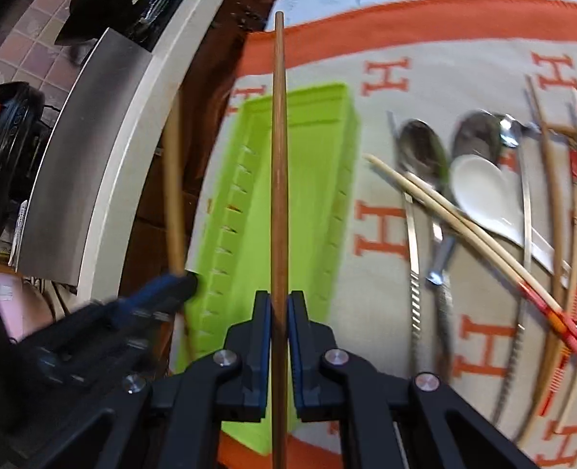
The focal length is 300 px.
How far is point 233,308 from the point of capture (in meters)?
0.279

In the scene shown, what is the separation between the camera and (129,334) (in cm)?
12.3

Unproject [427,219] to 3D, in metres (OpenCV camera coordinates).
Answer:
(0.103, -0.010, 0.201)

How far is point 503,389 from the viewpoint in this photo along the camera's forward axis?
0.460 feet

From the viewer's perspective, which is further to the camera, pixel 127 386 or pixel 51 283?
pixel 51 283

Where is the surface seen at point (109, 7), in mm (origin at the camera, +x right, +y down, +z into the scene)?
(-381, -486, 403)

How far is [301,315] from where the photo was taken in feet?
0.342

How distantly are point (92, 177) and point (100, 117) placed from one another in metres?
0.082

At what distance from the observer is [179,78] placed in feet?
1.108

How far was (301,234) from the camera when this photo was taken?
256 mm

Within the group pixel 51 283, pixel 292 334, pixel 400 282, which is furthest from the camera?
pixel 51 283

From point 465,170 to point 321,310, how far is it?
14.4 cm

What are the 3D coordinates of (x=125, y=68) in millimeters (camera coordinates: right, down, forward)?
(-228, -232, 321)

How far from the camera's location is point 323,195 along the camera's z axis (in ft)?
0.828

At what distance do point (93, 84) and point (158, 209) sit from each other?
198 mm

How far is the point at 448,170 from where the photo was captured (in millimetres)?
187

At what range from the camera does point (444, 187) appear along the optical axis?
0.625 ft

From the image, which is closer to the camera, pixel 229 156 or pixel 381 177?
pixel 381 177

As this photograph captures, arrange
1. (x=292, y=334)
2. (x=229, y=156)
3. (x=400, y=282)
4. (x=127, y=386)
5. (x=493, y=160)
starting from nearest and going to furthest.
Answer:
(x=127, y=386) → (x=292, y=334) → (x=493, y=160) → (x=400, y=282) → (x=229, y=156)

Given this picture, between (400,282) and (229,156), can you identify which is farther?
(229,156)

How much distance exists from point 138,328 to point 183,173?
1.000 ft

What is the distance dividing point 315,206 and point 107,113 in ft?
0.995
